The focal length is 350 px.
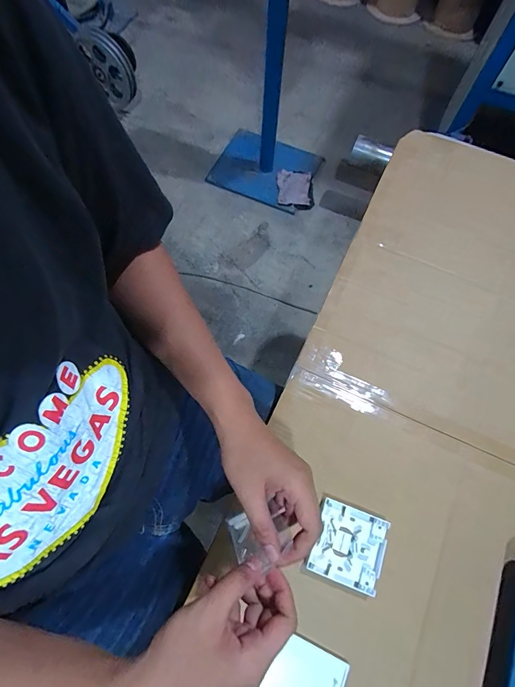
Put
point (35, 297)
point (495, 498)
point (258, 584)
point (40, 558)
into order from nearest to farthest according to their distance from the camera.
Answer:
point (35, 297) → point (40, 558) → point (258, 584) → point (495, 498)

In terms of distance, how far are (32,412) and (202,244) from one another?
1323mm

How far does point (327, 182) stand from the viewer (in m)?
1.642

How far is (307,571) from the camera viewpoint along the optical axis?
1.370ft

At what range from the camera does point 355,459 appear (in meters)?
0.477

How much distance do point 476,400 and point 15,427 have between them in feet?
1.887

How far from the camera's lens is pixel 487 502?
459 millimetres

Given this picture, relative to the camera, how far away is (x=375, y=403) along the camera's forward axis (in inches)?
20.09

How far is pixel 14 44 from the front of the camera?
0.188 m

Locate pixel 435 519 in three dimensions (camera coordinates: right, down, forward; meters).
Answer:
(0.232, 0.229, 0.447)

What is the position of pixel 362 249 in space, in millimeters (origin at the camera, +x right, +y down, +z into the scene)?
(183, -164, 613)

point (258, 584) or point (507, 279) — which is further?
point (507, 279)

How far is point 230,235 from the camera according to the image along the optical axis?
1.508m

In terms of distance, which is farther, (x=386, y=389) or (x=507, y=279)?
(x=507, y=279)

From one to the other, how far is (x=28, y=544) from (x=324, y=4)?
2.855 metres

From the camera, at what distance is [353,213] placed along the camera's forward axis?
157.5cm

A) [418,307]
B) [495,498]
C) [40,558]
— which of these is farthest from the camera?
[418,307]

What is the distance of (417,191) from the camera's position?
64.8 centimetres

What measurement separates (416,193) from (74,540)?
0.725 metres

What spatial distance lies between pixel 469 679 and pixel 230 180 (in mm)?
1729

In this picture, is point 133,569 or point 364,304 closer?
point 133,569

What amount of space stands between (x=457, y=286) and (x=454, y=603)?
45.8cm

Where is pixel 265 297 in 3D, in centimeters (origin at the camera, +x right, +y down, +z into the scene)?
(3.4, -18.4, 141.0)
